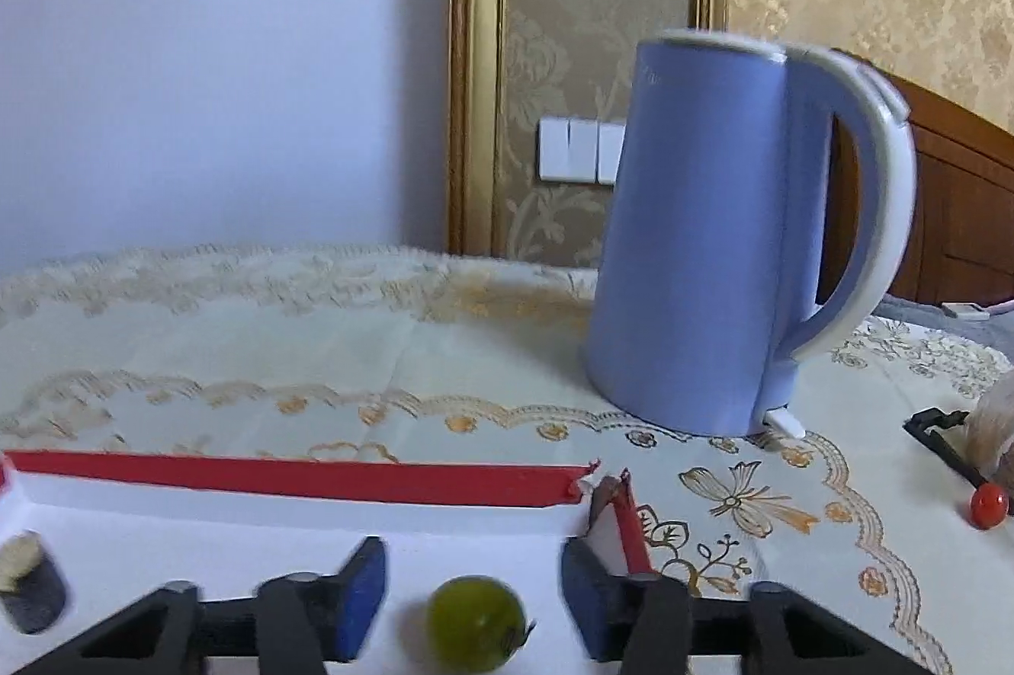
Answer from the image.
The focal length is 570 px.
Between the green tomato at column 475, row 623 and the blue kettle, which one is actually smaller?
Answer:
the green tomato
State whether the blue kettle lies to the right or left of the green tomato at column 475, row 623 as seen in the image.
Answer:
right
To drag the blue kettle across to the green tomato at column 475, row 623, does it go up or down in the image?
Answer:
down
